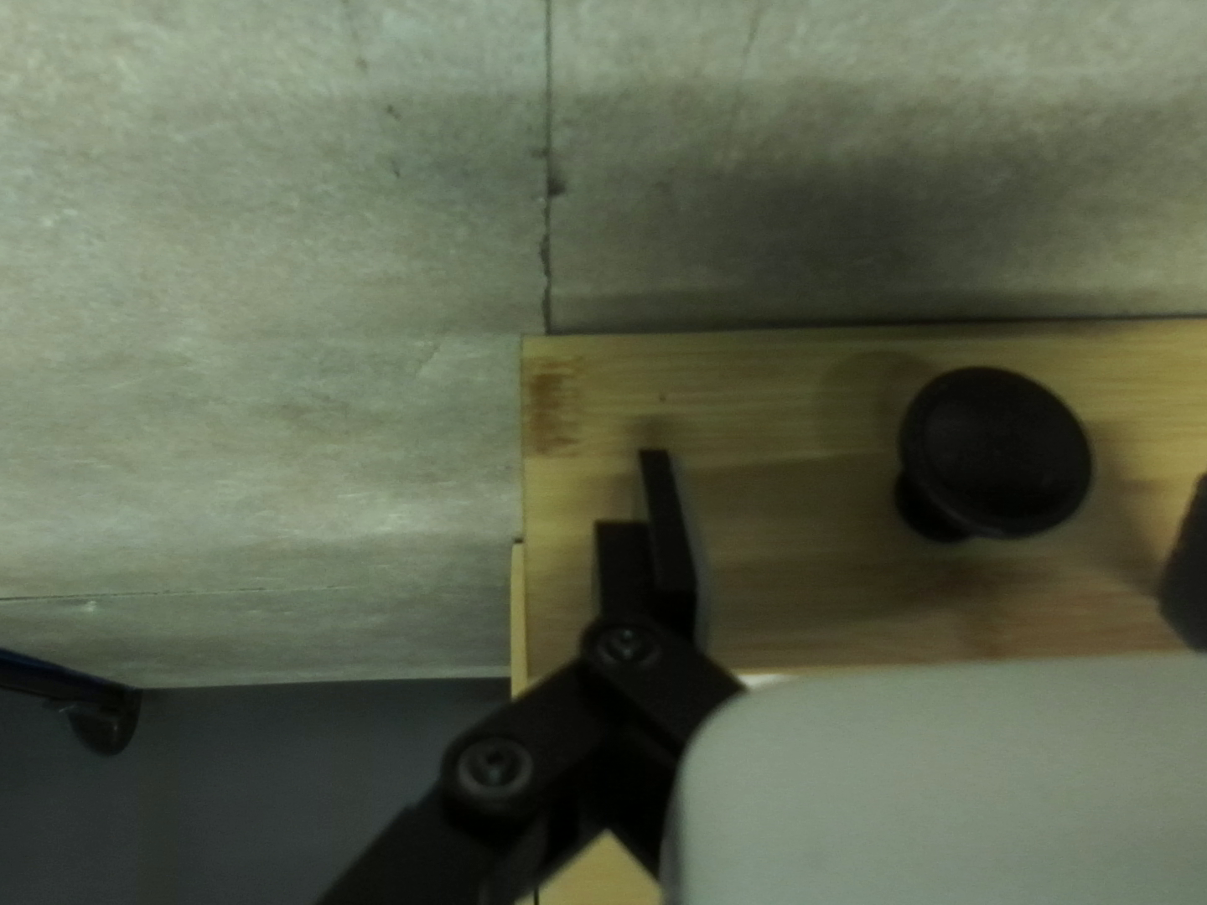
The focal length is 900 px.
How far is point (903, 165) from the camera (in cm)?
13.9
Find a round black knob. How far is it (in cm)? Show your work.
Pixel: (994, 482)
Endpoints: (901, 458), (1089, 447)
Size in pixels = √((1089 − 901)² + (458 − 447)²) = 188 px
Actual size ≈ 3.1 cm
Distance = focal length × actual size / size in pixels = 900 × 3.1 / 188 = 14.8 cm
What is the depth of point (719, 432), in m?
0.173
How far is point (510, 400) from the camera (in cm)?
21.5
